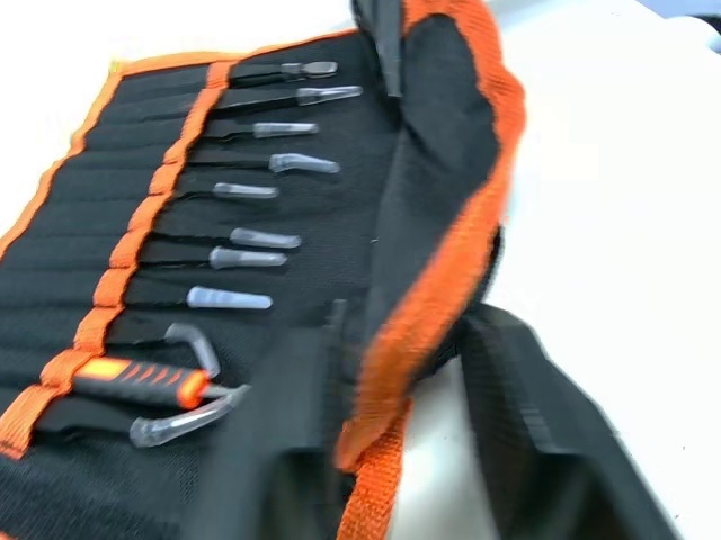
viewer distance to the spot at <34, 475> (cm) = 10.7
which nearer the spot at <383, 330> vs the spot at <138, 180> = spot at <383, 330>
farther target (the spot at <184, 198>, the spot at <527, 231>) = spot at <184, 198>
the spot at <442, 41> depth value (cm) = 14.2
distance between the spot at <527, 231> and the spot at <34, 475> (cm) = 14.0
depth to the spot at <470, 345> (cm) = 8.1
the spot at <470, 345> ↔ the spot at <383, 330> distance (cm) = 1.7
the spot at <442, 41> → the spot at <184, 198> length (cm) = 10.3
